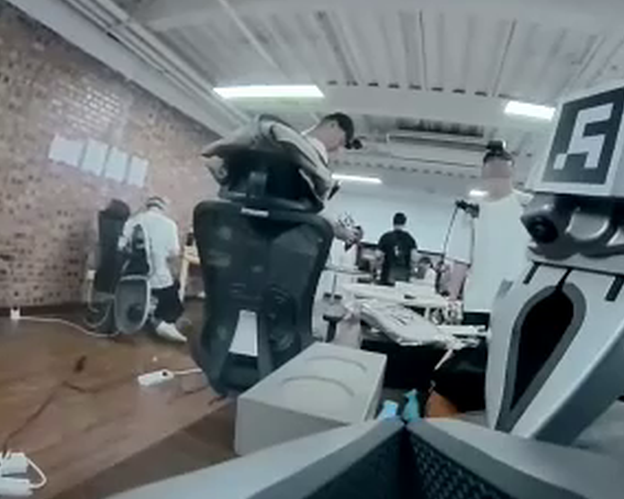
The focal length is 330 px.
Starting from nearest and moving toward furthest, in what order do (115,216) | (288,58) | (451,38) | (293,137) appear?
(293,137) → (451,38) → (115,216) → (288,58)

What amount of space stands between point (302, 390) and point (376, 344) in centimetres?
22.8

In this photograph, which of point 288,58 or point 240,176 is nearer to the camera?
point 240,176

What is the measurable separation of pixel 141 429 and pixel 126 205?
217.3 cm

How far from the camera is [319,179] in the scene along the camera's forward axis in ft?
3.460

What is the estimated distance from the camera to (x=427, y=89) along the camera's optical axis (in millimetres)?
3378

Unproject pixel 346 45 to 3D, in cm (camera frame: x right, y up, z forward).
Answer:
(25.2, 202.5, 298.7)

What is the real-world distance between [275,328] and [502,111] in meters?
3.405

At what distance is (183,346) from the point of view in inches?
113.31

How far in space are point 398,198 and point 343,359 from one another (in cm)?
433.6

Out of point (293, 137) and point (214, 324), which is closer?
point (293, 137)

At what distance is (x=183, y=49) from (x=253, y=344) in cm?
370.9

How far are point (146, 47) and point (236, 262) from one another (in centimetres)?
286.6

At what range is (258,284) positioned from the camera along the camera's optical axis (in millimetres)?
1193

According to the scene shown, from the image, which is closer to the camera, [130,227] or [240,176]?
[240,176]

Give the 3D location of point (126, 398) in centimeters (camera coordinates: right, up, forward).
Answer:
(-112.3, -85.8, 185.2)

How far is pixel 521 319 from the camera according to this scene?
0.489 ft

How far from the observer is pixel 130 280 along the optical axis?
2.942 meters

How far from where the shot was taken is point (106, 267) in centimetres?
297.3

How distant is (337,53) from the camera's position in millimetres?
3181

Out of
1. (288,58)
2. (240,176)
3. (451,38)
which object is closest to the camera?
(240,176)

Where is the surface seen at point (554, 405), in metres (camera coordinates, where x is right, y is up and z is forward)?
(0.095, -0.066, 0.104)

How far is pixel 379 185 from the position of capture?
15.245 ft
